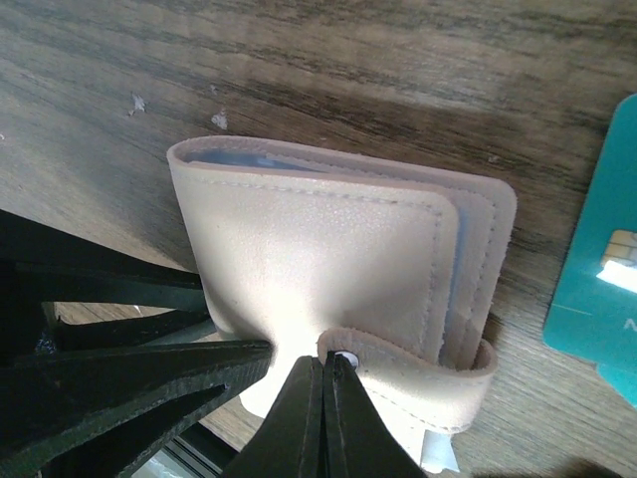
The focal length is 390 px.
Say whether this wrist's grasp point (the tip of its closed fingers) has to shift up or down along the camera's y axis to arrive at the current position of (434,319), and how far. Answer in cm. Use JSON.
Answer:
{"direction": "up", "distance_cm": 1.8}

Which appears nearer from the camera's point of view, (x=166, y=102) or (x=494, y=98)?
(x=494, y=98)

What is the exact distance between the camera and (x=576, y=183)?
68 millimetres

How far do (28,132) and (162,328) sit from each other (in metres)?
0.11

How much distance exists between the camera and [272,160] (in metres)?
0.09

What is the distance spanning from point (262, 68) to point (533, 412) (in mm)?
108

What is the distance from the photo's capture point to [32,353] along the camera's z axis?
11.2 centimetres

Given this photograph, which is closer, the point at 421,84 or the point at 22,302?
the point at 421,84

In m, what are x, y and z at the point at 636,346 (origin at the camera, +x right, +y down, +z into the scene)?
(0.063, 0.021, 0.075)

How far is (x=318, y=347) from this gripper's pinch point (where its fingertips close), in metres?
0.008

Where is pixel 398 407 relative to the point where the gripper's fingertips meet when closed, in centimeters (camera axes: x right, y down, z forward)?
(1.9, 0.8, 0.1)

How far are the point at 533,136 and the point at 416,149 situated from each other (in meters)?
0.02

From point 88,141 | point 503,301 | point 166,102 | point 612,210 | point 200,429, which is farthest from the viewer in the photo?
point 200,429

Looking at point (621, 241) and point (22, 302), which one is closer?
point (621, 241)

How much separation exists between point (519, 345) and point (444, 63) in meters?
0.07

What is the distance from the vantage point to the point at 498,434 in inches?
4.27

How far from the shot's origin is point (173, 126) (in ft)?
0.38

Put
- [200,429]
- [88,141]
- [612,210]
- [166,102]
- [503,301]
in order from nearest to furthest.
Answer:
[612,210] < [503,301] < [166,102] < [88,141] < [200,429]

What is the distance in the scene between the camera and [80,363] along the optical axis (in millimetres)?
83

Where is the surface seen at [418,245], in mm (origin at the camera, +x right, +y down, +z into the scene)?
(19, 1, 74)

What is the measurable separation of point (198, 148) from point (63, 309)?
231 millimetres

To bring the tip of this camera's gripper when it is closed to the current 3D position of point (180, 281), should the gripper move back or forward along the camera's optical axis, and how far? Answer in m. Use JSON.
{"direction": "forward", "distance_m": 0.025}

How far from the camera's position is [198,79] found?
101mm

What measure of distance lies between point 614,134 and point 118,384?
0.345ft

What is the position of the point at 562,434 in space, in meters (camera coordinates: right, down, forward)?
(0.062, 0.049, 0.097)

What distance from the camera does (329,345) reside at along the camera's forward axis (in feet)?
0.31

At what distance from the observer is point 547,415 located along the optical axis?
0.10m
